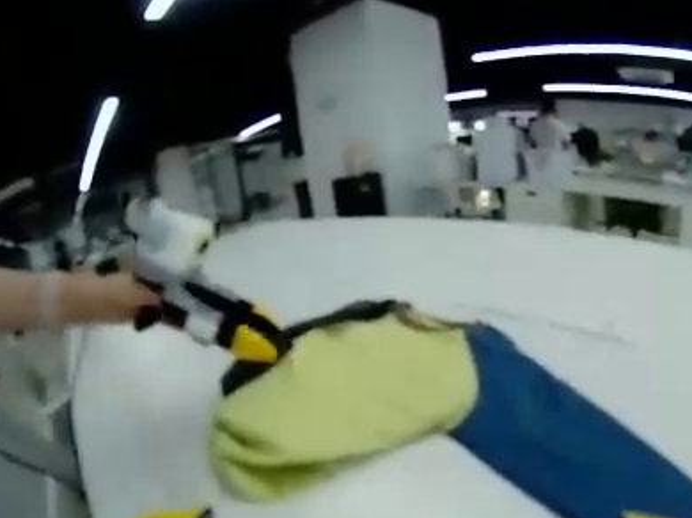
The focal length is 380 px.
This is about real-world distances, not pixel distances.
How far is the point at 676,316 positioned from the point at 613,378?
23.6cm

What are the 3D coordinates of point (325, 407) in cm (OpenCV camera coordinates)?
(-2.3, 14.3, 34.3)

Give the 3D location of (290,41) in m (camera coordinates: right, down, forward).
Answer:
(-0.639, -2.227, 3.285)

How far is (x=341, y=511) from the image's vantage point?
237 millimetres

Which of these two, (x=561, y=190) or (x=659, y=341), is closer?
(x=659, y=341)

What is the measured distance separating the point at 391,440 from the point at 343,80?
322.5 centimetres

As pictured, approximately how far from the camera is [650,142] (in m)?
4.315

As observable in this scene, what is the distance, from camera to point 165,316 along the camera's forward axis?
0.363m

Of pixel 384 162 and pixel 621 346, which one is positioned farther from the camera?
pixel 384 162

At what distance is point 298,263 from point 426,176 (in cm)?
228.9

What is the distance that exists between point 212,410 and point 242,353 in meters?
0.117

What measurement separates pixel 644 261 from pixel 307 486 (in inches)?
32.10

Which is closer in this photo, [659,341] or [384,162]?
[659,341]

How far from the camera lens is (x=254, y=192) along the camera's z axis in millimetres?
6251

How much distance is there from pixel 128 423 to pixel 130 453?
0.074 m

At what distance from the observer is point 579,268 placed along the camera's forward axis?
0.642 m

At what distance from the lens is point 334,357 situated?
17.78 inches

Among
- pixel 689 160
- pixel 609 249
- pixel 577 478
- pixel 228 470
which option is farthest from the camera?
pixel 689 160

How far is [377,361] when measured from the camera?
434 mm

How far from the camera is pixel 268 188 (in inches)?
245.47

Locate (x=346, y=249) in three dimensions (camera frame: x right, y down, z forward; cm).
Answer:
(0.2, -2.8, 106.4)

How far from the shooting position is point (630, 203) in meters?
2.513

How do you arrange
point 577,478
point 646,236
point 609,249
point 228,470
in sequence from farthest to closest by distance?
point 646,236, point 609,249, point 228,470, point 577,478
